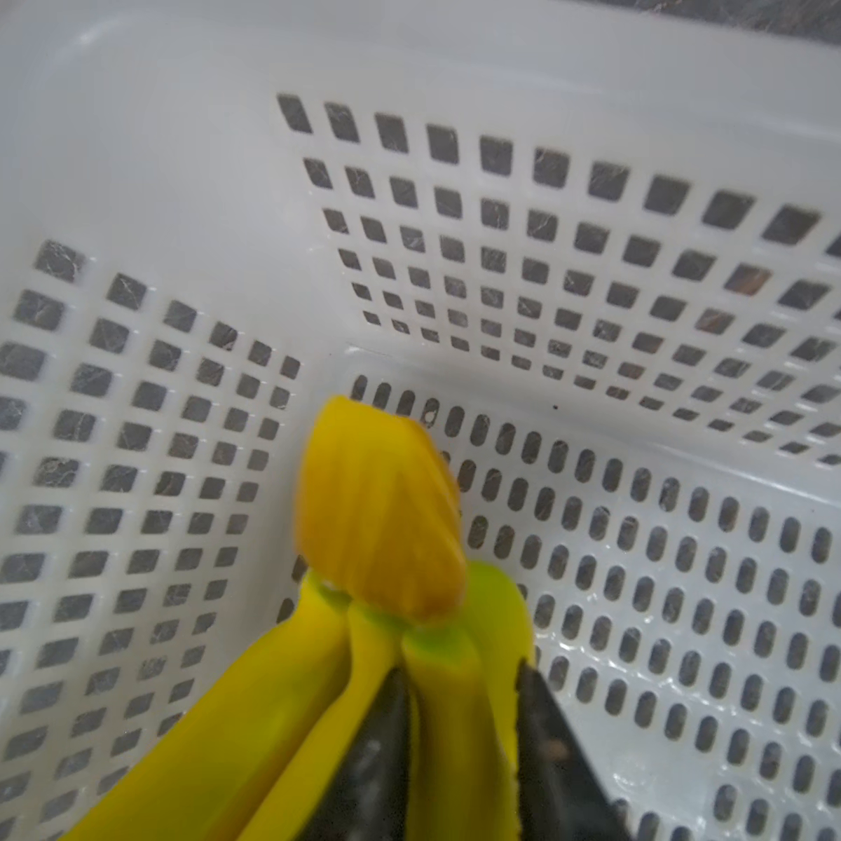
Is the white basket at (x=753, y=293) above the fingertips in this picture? Yes.
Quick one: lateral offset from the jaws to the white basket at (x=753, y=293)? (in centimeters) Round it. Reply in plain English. In the left-right direction, the white basket at (x=753, y=293) is displaced from the claw by 5 cm right.
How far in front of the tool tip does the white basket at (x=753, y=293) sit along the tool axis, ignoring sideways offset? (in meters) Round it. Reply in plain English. Along the gripper's pointing direction, the white basket at (x=753, y=293) lies ahead of the fingertips by 0.03 m.
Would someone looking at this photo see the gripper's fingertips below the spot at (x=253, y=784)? No.
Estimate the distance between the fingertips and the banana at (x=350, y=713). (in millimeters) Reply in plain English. The straight-line distance between the gripper tips and the banana at (x=350, y=713) is 25 mm.
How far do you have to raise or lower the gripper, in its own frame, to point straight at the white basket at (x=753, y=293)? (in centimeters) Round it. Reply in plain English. The up/down move of the end effector in its own frame that lines it up with the white basket at (x=753, y=293) is 7 cm up.
